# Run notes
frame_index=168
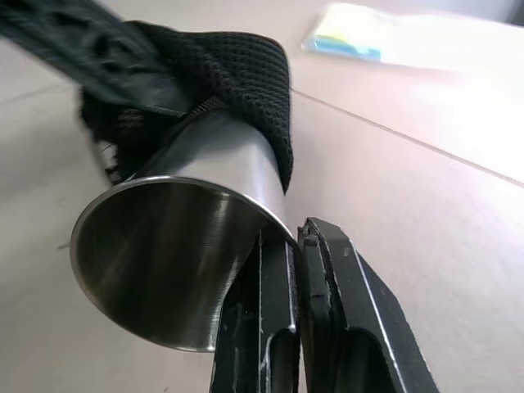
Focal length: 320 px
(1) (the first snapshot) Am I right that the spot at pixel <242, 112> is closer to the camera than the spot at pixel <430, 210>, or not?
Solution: Yes
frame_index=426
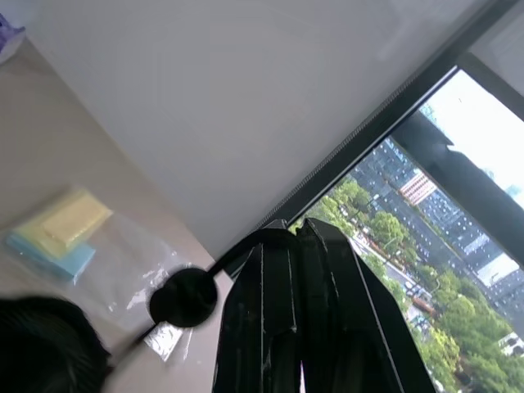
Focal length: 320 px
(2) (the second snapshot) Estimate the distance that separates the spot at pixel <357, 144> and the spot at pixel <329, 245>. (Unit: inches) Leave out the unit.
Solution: 28.5
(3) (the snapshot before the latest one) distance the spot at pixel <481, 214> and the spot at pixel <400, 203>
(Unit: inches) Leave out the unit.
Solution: 2.0
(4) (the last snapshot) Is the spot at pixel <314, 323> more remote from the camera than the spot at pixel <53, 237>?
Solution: No
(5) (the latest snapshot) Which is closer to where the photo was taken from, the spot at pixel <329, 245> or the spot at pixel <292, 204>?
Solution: spot at pixel <329, 245>
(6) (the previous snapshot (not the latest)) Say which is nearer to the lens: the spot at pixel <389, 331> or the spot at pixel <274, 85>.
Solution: spot at pixel <389, 331>
